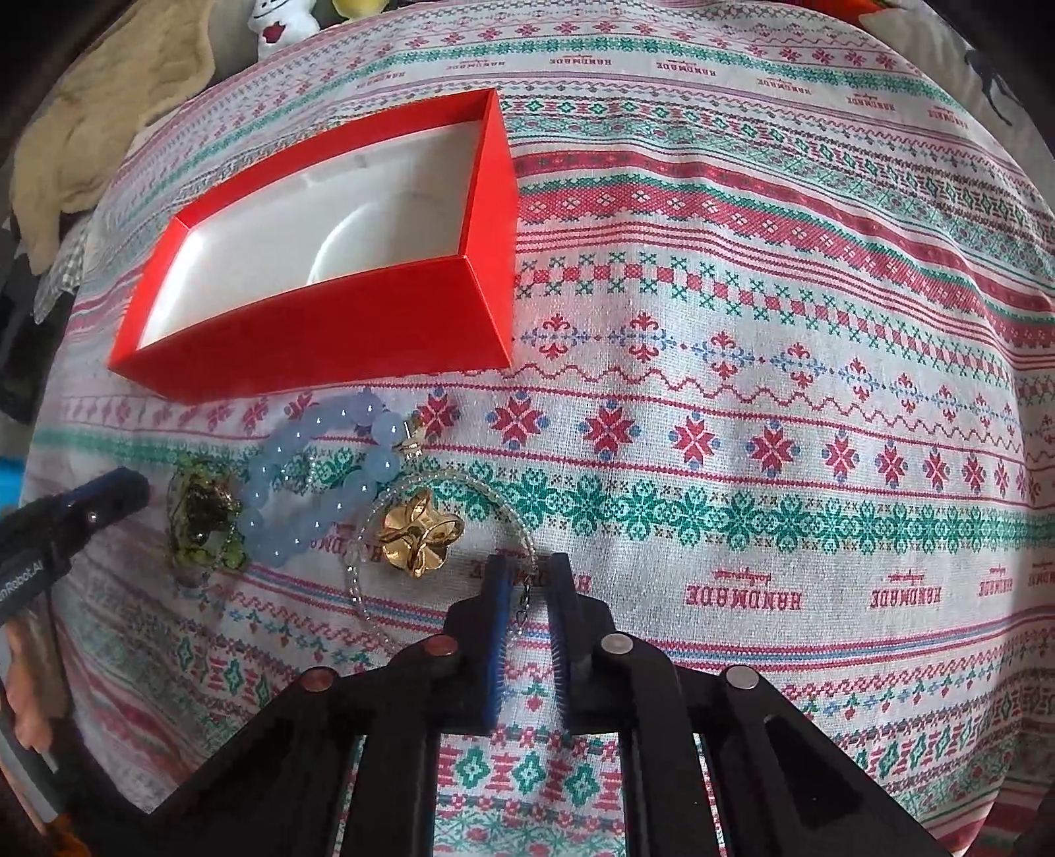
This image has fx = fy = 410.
1. To tow the patterned cloth @ <771, 409> toward the nearer side edge of the picture, do you pull it right?
A) no
B) yes
B
2. Which vertical edge of the frame is the closest one to the patterned cloth @ <771, 409>, left or right?
A) right
B) left
A
